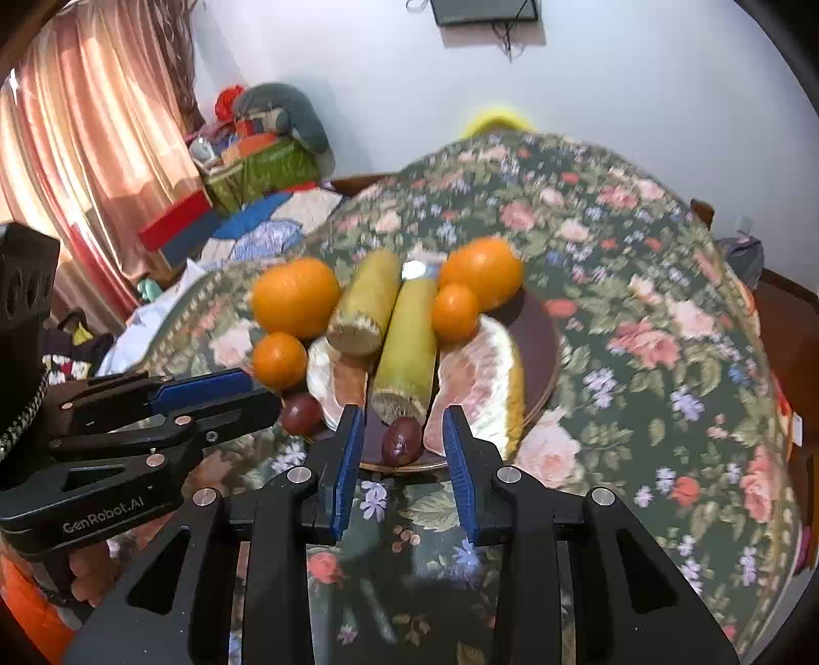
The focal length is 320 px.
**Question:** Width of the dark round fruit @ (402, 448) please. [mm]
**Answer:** Roughly 19 millimeters.

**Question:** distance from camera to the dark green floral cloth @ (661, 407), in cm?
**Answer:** 15 centimeters, roughly.

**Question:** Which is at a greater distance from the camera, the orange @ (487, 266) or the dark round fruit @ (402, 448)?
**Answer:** The orange is the farther one.

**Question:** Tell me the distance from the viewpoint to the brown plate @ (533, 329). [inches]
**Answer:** Estimated at 8 inches.

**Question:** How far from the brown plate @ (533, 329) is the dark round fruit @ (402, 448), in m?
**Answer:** approx 0.12 meters

